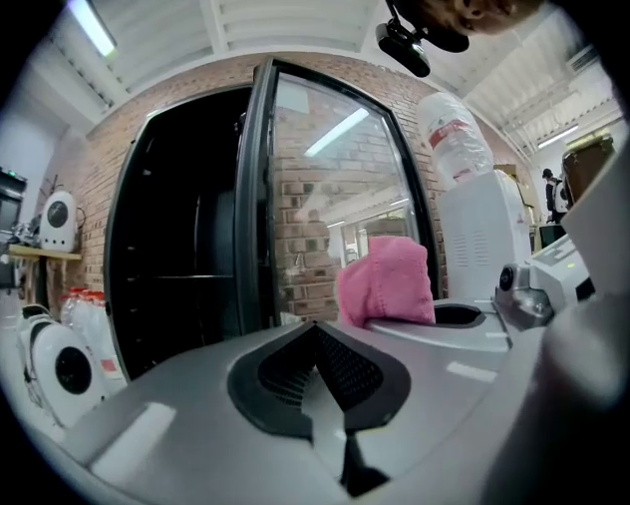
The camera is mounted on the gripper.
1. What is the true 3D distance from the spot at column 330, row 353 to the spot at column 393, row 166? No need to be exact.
15 inches
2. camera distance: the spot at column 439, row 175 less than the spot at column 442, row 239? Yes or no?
yes
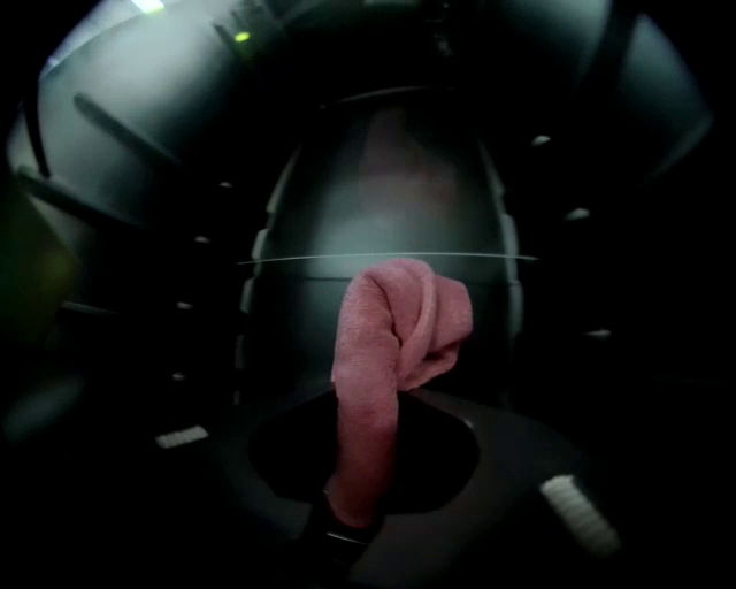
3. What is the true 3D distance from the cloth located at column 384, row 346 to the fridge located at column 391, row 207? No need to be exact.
5 inches
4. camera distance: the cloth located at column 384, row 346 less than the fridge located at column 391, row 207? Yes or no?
yes
